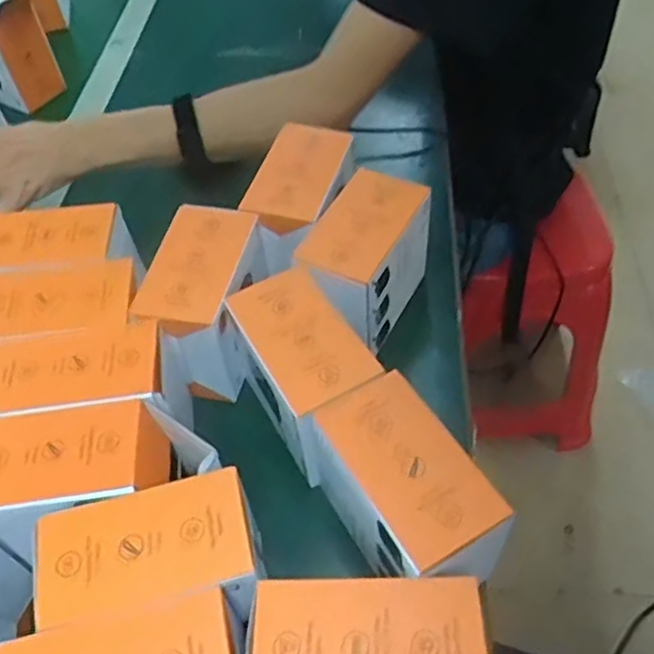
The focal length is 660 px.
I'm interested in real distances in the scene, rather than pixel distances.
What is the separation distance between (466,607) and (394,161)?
50.3 centimetres

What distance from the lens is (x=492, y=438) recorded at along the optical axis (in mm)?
1305

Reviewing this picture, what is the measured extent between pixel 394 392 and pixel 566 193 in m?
0.705

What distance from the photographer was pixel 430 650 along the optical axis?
30.8 cm

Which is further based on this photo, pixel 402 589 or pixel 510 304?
pixel 510 304

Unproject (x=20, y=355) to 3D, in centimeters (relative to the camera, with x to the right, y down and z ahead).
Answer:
(-20.3, 1.9, 43.8)

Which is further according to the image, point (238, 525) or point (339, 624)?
point (238, 525)

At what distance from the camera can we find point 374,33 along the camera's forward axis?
0.610 m

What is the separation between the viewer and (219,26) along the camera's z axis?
1.289 m

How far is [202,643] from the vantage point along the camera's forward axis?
1.043 ft

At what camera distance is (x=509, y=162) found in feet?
3.111

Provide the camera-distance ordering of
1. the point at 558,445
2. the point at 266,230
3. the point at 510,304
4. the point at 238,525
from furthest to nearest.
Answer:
the point at 558,445
the point at 510,304
the point at 266,230
the point at 238,525

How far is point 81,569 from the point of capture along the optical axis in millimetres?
343

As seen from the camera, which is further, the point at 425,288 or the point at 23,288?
the point at 425,288

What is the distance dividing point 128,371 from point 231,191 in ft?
0.958

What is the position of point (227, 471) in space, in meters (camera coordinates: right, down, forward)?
(-0.056, 0.081, 0.372)

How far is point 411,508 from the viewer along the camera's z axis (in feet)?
1.149

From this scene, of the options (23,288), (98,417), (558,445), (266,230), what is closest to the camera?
(98,417)

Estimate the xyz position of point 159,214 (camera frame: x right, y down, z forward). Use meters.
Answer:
(-0.175, -0.118, 0.688)

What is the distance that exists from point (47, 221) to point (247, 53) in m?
0.458

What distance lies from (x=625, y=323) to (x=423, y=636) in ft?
4.913

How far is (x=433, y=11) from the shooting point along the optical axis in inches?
39.81

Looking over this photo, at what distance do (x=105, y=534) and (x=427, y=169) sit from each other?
51.8 centimetres
